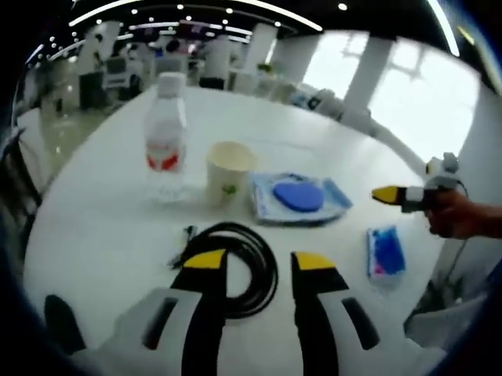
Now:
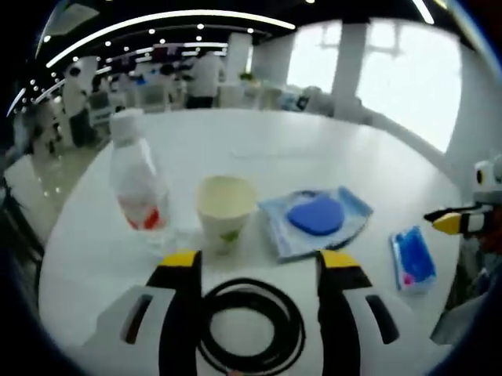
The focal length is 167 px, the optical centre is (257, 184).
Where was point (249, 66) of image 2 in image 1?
[268, 58]
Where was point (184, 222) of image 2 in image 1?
[190, 179]
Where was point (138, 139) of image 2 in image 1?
[177, 97]
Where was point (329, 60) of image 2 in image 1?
[348, 68]
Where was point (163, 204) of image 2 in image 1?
[182, 153]
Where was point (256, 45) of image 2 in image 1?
[280, 39]
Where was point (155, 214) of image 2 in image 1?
[174, 158]
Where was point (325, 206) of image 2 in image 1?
[308, 190]
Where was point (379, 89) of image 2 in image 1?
[391, 106]
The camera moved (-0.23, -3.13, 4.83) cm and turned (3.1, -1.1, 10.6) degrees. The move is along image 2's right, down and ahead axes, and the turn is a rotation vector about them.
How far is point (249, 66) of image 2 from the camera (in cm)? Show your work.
In image 1: (268, 58)
Lens distortion: too large to triangulate
Depth ≈ 481.3 cm
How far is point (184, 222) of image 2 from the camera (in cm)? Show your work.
In image 1: (190, 179)
Lens distortion: too large to triangulate
Depth ≈ 23.1 cm
